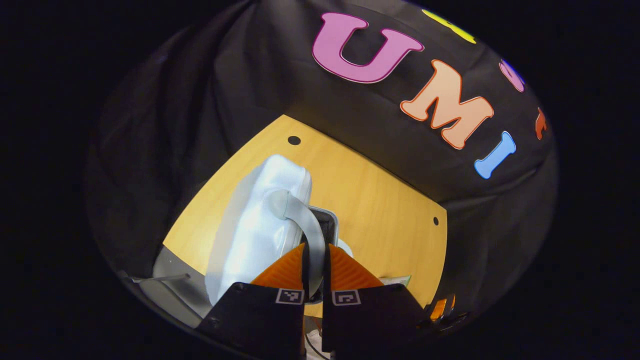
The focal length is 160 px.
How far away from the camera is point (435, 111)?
0.38 meters

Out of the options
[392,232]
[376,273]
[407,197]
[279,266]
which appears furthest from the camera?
[407,197]

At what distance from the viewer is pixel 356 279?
0.273 feet

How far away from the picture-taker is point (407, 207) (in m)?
0.65

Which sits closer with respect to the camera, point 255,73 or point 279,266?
point 279,266

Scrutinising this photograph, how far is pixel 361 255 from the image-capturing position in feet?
1.54

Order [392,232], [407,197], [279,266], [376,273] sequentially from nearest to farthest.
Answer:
1. [279,266]
2. [376,273]
3. [392,232]
4. [407,197]

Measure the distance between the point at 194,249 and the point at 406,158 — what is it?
836 mm

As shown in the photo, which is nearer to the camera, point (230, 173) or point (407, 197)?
point (230, 173)

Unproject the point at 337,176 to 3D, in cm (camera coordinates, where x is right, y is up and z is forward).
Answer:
(6.9, 2.7, 60.5)

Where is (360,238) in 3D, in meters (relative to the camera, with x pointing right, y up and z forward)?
(0.138, -0.214, 0.503)

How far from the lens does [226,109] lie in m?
0.65

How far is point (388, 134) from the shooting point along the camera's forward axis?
55.0 centimetres

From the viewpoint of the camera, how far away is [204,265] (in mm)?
285

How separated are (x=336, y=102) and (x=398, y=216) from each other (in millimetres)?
572

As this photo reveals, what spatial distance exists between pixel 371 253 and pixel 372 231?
90 mm

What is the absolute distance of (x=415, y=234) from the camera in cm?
58.4

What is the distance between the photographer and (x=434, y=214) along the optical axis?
68.9 centimetres

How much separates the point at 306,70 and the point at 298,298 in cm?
63.4

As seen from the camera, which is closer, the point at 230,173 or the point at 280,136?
the point at 230,173

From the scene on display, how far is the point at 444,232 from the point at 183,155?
4.861ft

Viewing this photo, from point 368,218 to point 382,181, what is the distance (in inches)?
8.61

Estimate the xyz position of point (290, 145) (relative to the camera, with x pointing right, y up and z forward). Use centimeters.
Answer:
(-11.6, 17.0, 61.0)
